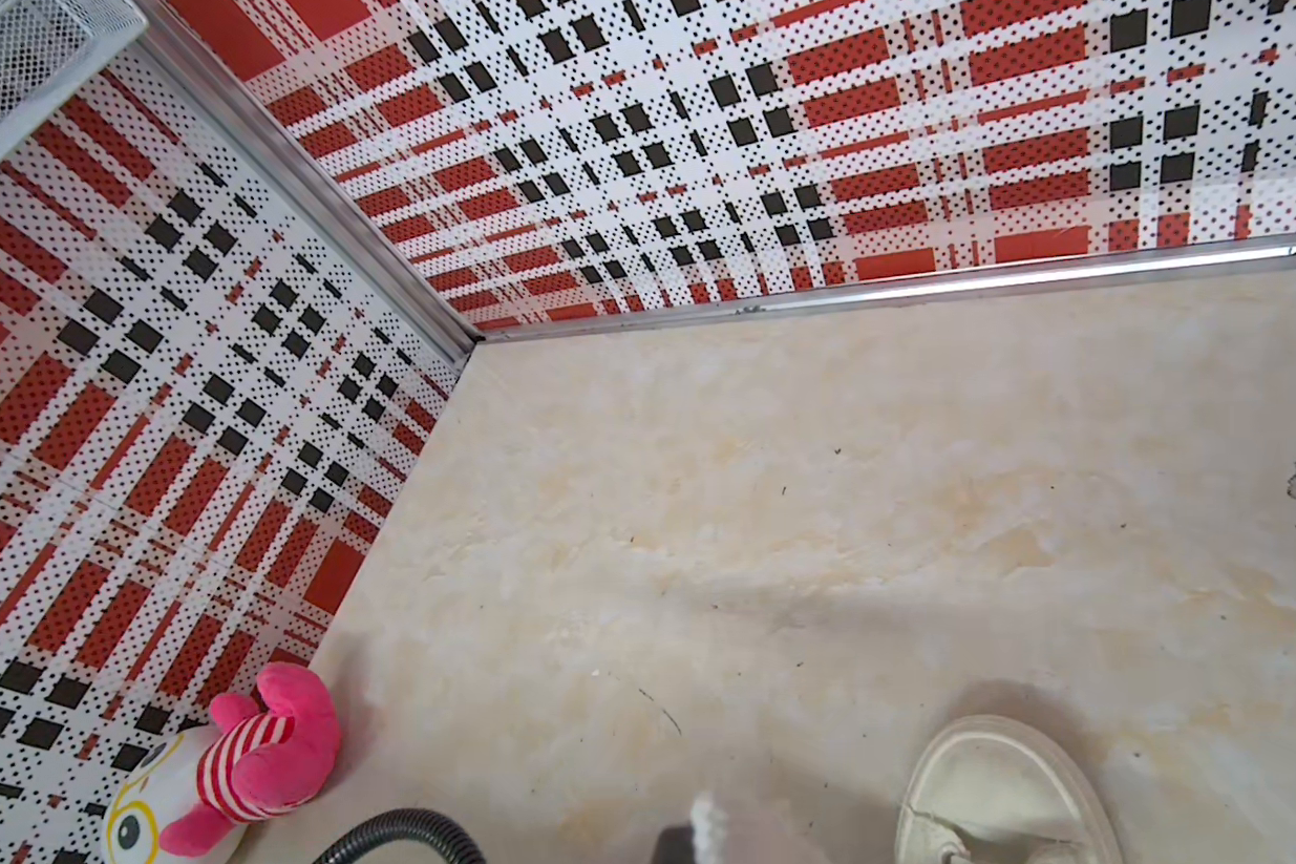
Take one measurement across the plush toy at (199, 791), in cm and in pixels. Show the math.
Real span ~ 9.1 cm
Endpoints: (163, 747), (239, 839)
Span in the image = sqrt((239 - 163)**2 + (839 - 747)**2) = 119 px
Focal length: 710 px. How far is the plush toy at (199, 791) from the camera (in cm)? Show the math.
Distance = focal length * real span / span in the image = 710 * 9.1 / 119 = 54.3 cm
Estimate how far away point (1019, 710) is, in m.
0.383
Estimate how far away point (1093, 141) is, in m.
0.476
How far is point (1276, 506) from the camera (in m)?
0.378
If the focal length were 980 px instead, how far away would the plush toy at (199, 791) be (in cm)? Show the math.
Distance = focal length * real span / span in the image = 980 * 9.1 / 119 = 74.9 cm
